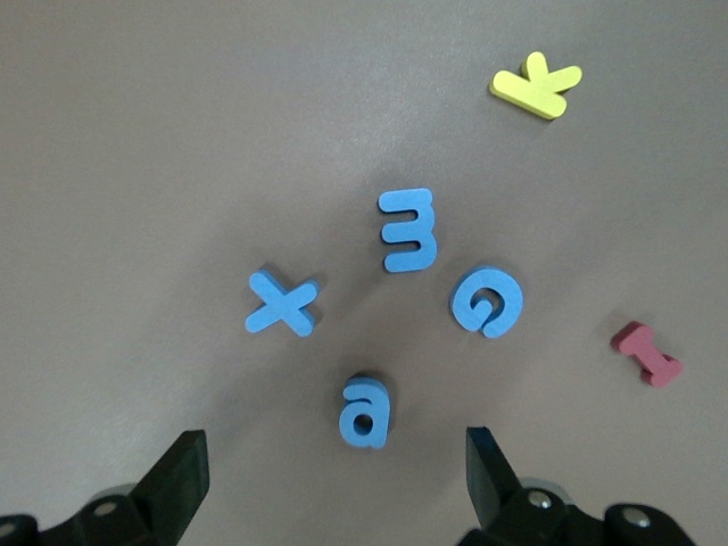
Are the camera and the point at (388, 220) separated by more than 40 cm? no
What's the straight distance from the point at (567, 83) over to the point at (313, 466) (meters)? 0.215 m
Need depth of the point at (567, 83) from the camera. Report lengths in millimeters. 184 mm
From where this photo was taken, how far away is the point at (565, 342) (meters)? 0.212 m
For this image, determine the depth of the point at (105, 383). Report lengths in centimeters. 21.7 cm
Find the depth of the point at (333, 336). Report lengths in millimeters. 212 mm
